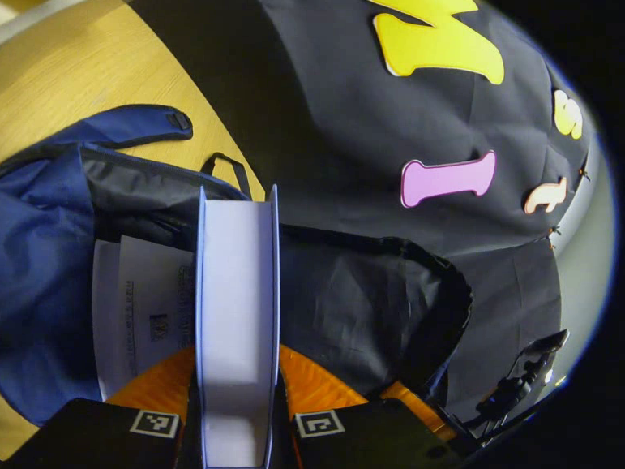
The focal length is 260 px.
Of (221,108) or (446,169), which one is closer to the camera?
(221,108)

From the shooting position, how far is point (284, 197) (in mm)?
693

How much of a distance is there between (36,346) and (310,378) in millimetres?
174

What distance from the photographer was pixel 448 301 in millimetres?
219

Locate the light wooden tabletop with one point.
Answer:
(64, 66)

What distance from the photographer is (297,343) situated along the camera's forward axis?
0.669 ft

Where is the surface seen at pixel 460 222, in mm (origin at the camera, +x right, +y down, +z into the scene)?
(518, -47, 780)

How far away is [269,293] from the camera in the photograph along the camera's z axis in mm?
106

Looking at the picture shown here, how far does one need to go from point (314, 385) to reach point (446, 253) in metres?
1.034

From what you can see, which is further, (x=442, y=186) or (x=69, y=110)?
(x=442, y=186)

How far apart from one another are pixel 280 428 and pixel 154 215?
0.665 ft

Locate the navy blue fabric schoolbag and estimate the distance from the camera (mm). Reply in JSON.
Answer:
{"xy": [27, 302], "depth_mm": 76}

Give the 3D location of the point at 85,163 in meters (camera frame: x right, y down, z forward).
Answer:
(-0.145, -0.057, 0.114)

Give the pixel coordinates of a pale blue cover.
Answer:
(199,310)

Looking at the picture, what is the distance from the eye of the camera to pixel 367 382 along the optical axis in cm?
20.2

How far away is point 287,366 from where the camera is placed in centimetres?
11.1

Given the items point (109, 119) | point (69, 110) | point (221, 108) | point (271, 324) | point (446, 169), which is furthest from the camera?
point (446, 169)

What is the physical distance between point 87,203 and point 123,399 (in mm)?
148

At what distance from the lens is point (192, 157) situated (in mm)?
329

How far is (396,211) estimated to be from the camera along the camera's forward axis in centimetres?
73.1
